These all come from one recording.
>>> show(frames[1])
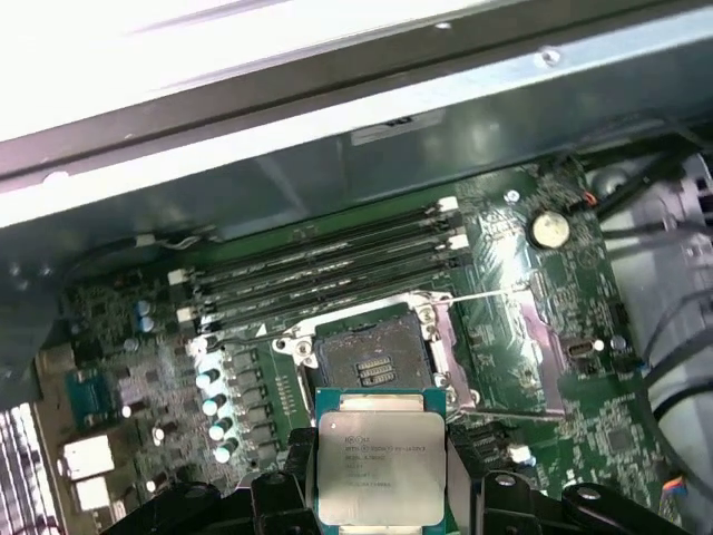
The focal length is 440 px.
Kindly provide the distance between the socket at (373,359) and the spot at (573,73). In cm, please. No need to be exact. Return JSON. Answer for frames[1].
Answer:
{"value_cm": 18}
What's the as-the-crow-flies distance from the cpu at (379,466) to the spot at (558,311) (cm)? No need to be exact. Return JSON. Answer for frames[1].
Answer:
{"value_cm": 15}
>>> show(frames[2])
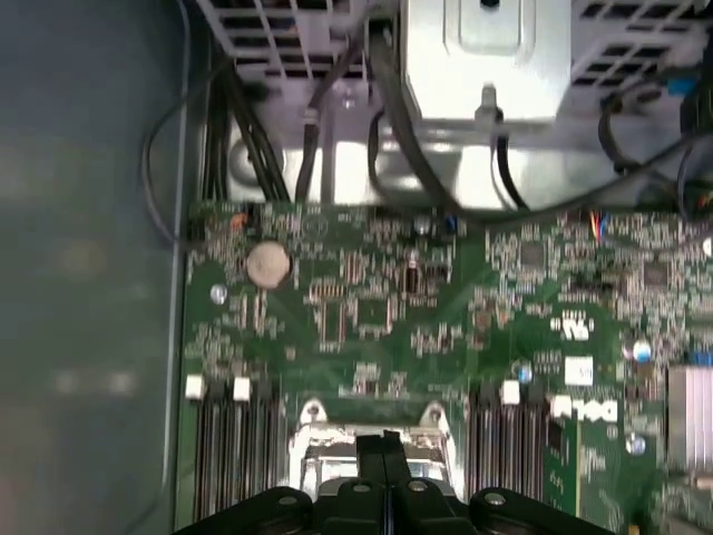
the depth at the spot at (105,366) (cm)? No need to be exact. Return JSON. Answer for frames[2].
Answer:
{"value_cm": 15}
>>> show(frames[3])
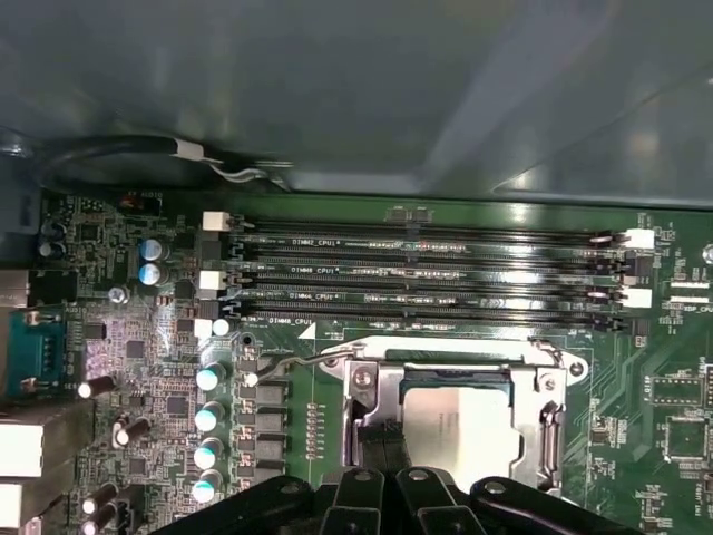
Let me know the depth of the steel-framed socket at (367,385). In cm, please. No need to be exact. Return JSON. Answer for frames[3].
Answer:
{"value_cm": 16}
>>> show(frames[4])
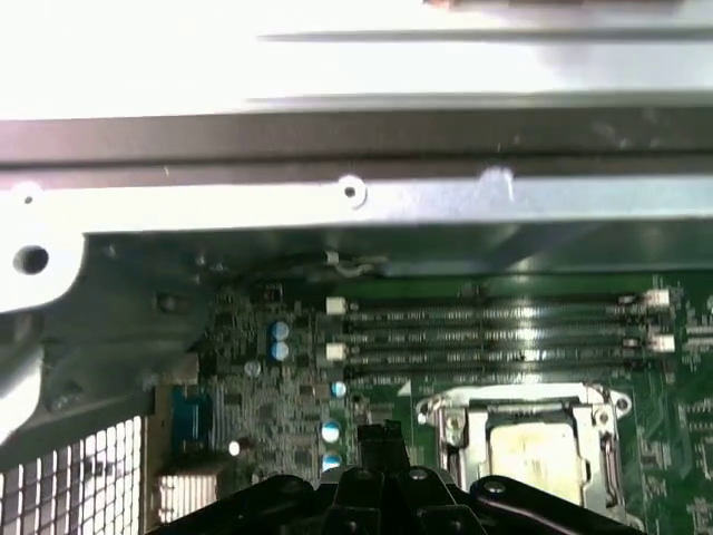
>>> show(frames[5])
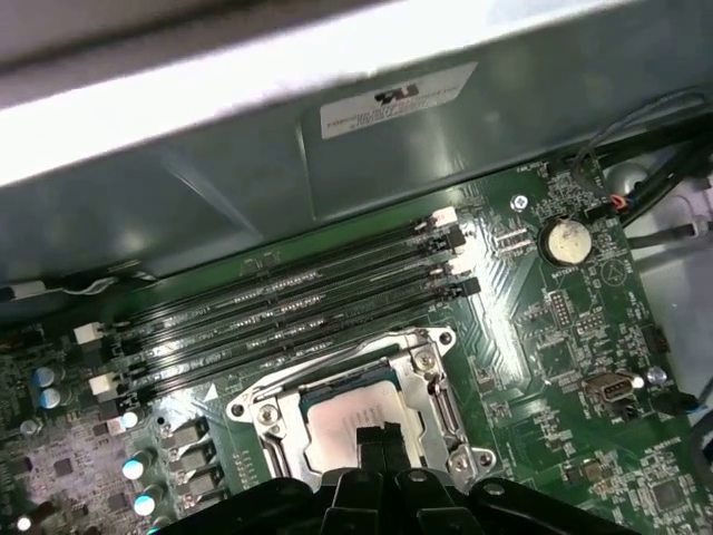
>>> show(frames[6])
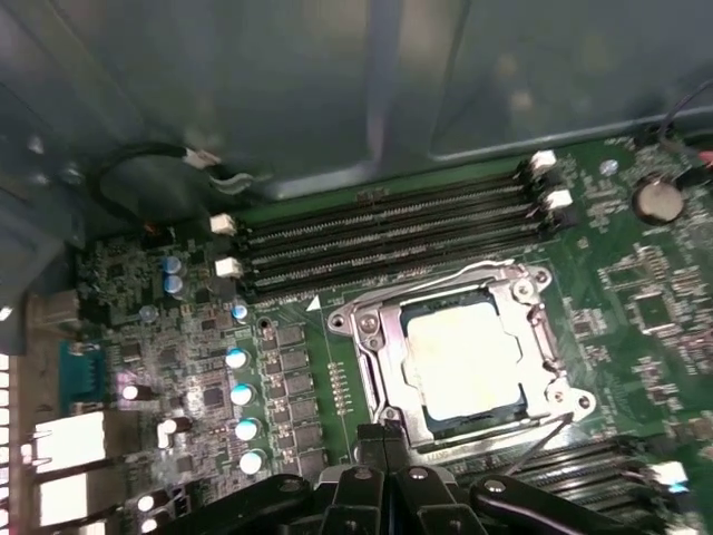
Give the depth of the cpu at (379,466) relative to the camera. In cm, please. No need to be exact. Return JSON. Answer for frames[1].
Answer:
{"value_cm": 15}
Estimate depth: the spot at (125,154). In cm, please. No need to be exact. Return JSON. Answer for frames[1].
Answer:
{"value_cm": 10}
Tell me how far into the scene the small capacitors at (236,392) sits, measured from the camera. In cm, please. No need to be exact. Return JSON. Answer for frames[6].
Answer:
{"value_cm": 18}
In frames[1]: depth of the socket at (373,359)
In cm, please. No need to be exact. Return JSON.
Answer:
{"value_cm": 24}
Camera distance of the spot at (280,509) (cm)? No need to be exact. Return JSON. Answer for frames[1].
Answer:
{"value_cm": 10}
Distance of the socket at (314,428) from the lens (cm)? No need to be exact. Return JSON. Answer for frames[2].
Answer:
{"value_cm": 20}
